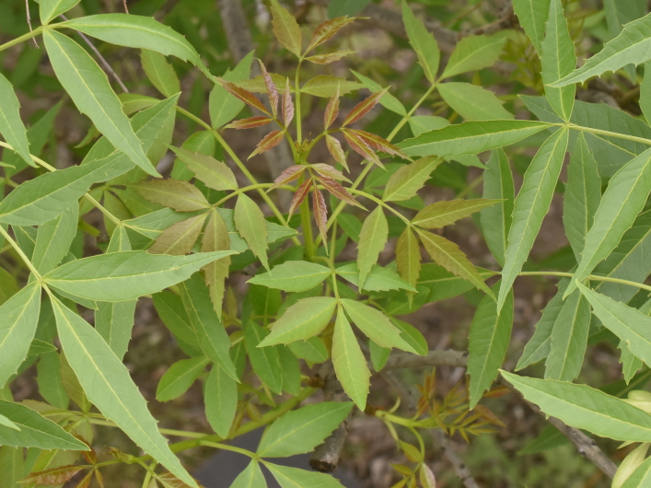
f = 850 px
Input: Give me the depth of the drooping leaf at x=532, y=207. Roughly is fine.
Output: roughly 0.28 m
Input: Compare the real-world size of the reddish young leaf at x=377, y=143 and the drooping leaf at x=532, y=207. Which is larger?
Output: the drooping leaf
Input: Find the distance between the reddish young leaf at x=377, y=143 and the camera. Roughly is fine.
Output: roughly 0.29 m
